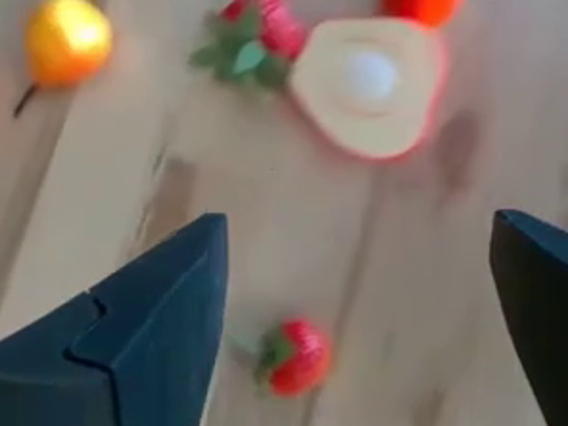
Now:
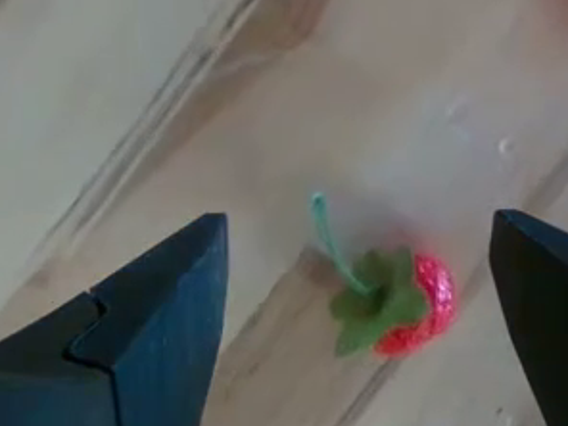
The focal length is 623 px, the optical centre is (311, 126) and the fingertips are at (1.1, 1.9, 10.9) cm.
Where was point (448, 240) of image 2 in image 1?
[314, 306]
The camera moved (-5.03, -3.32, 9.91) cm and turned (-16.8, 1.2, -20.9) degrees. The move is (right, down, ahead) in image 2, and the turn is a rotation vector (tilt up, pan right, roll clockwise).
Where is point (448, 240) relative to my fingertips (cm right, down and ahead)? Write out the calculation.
Same point in image 1: (314, 306)
Lens distortion: small
Corrected for the turn = (314, 306) rotated by (16.8, -1.2, 20.9) degrees = (272, 110)
Shift in x = 272 - 448 = -176 px
Pixels from centre = 272 - 311 = -39 px
Depth = (focal length × move right - pixels from centre × move ahead) / shift = (623 × (-5.03) - (-39) × 9.91) / (-176) = (-3133.69 - (-386.49)) / (-176) = -2747.2 / (-176) = 15.6 cm
Right of the camera = (x - centre x) × depth / focal length = (448 - 311) × 15.6 / 623 = 3.4 cm
Down from the camera = (y - centre y) × depth / focal length = (240 - 126) × 15.6 / 623 = 2.9 cm
From the fingertips = (right, down, depth) - fingertips = (3.4, 2.9, 15.6) - (1.1, 1.9, 10.9) = (2.3, 1.0, 4.7) cm
Between the fingers? no
